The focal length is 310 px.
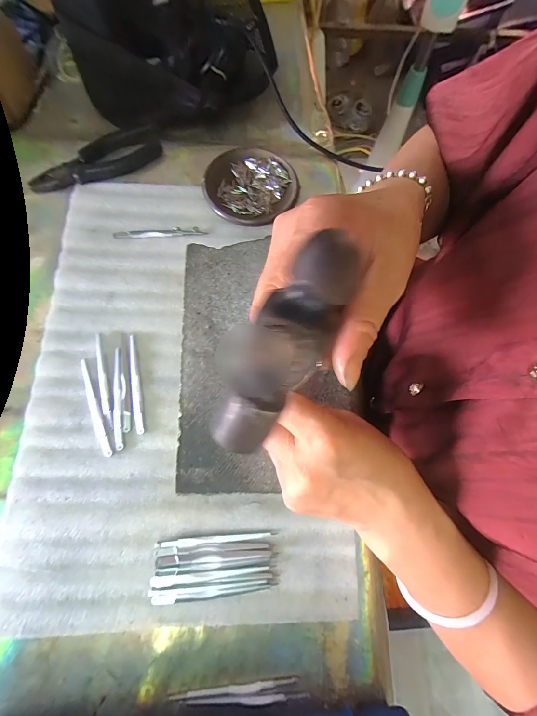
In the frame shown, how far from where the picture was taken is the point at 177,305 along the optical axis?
34.3cm

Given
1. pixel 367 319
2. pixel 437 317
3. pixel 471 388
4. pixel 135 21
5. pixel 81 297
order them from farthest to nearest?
pixel 135 21 > pixel 81 297 > pixel 437 317 > pixel 471 388 > pixel 367 319

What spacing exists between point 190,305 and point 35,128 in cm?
39.2

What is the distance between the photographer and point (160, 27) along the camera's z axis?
1.348 feet

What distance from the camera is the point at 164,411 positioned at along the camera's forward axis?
313mm

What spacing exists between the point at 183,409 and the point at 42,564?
0.620 feet

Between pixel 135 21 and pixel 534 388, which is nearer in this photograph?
pixel 534 388

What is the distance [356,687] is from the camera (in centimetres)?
26.3

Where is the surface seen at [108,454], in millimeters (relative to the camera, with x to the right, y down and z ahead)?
(-154, 93, 295)

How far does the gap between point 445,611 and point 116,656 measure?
0.872 ft

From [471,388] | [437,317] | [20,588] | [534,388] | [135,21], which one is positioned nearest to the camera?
[534,388]

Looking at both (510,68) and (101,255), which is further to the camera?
(101,255)

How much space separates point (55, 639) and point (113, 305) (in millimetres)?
306

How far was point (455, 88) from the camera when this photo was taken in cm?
25.2

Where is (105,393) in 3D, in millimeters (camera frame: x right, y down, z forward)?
(-166, 37, 312)

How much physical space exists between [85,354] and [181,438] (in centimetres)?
15.6

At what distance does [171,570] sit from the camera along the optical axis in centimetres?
27.2

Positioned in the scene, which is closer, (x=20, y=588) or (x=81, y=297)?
(x=20, y=588)

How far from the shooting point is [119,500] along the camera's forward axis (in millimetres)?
286

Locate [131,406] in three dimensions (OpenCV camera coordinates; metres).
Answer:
(-0.138, 0.049, 0.310)

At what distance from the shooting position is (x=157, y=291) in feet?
1.139

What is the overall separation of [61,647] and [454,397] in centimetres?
37.2

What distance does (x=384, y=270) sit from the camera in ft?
0.481
